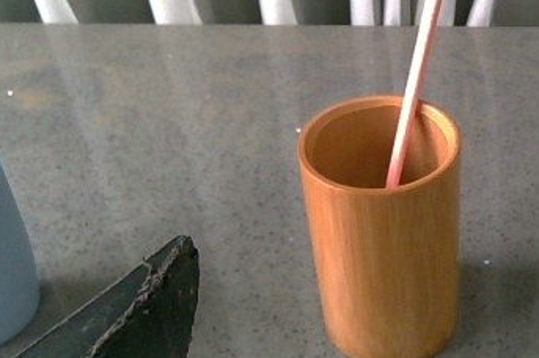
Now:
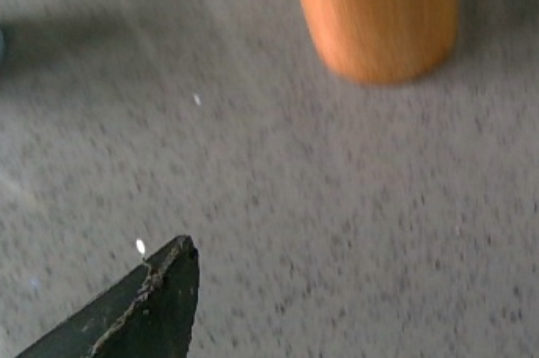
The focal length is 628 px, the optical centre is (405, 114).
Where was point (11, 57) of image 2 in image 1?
[42, 317]
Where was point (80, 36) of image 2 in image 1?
hidden
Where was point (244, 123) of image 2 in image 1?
out of view
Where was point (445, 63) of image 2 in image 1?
[445, 348]
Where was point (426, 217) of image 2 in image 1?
out of view
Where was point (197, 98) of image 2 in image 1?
out of view
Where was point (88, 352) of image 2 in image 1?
on the gripper
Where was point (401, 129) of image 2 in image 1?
out of view
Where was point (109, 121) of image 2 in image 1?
out of view
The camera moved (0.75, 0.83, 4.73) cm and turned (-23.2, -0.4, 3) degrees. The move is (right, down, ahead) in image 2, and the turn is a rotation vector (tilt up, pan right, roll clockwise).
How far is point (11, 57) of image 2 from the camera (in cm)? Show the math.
Same point in image 1: (42, 317)
Lens distortion: small
Corrected for the turn = (42, 317) rotated by (23.2, 0.4, -3) degrees = (70, 73)
Shift in x = 70 - 11 = 59 px
Pixels from centre = 70 - 405 = -335 px
Depth = (focal length · move right - pixels from centre · move ahead) / shift = (628 · 0.75 - (-335) · 4.73) / 59 = (471 - (-1584.55)) / 59 = 2055.55 / 59 = 34.8 cm
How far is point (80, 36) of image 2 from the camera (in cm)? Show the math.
Same point in image 1: hidden, so can't triangulate
Depth ≈ 35.6 cm
